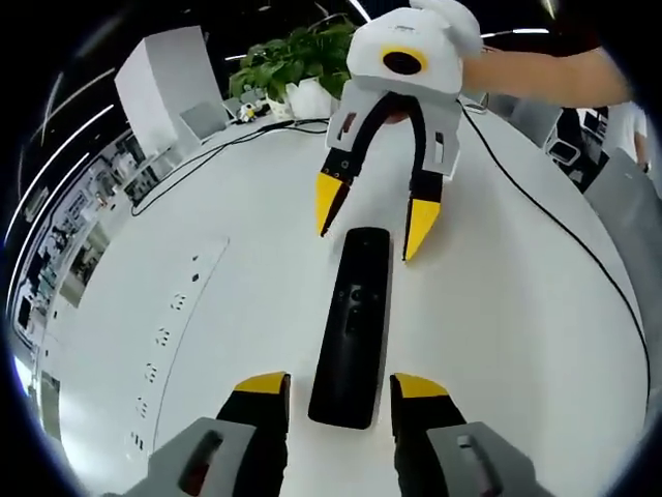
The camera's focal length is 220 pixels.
I want to know how far the black remote control at (x=353, y=327) is from the camera. In centimeters, please. 13.8
Distance from the white table at (x=517, y=342) to the black remote control at (x=353, y=327) (centimeters)? 12.9
The black remote control at (x=353, y=327) width (centimeters)? 4.0
